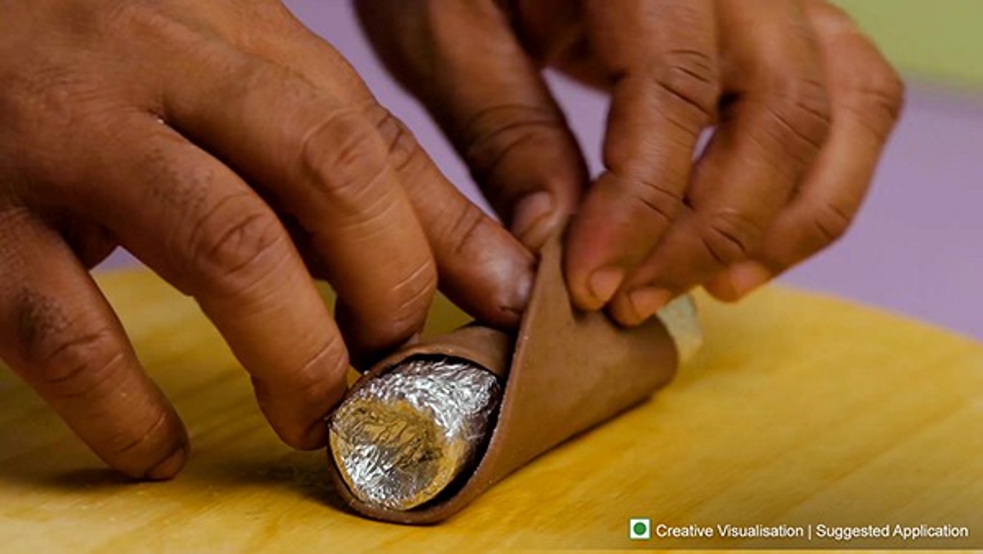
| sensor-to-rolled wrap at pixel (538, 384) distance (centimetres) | 54.6 |
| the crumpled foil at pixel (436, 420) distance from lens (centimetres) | 52.3 |
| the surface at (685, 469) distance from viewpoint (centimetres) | 55.7 |
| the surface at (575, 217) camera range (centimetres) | 56.5 |
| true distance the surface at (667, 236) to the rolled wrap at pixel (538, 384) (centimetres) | 5.1 |
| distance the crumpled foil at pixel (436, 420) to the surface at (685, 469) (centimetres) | 6.0 |
